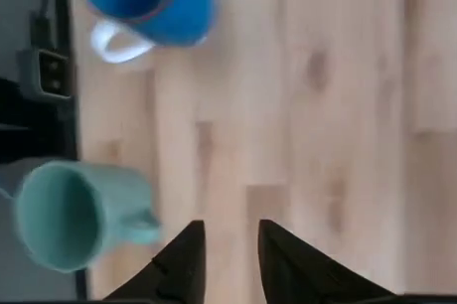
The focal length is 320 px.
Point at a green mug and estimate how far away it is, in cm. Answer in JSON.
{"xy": [83, 209], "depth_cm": 32.5}
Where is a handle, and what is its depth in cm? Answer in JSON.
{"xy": [108, 29], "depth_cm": 24.5}
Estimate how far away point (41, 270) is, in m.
1.393
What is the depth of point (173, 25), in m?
0.237
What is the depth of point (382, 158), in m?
0.270
